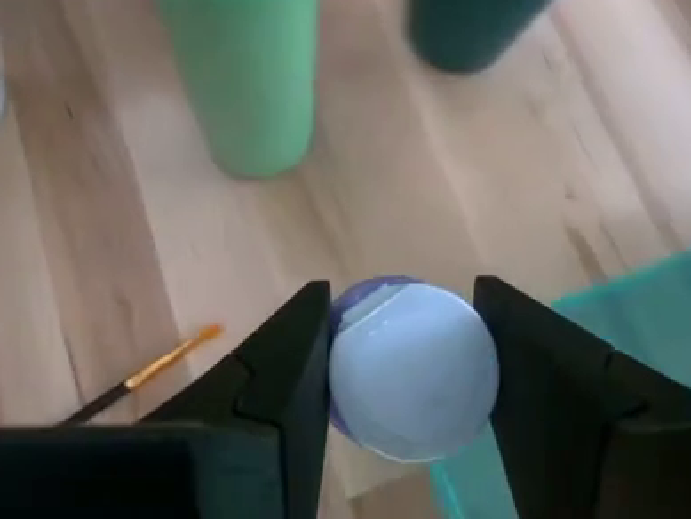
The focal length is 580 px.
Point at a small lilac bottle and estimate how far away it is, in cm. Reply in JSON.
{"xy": [402, 365], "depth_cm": 8.8}
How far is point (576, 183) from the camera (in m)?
0.276
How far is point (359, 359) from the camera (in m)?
0.088
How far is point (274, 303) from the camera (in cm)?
24.5
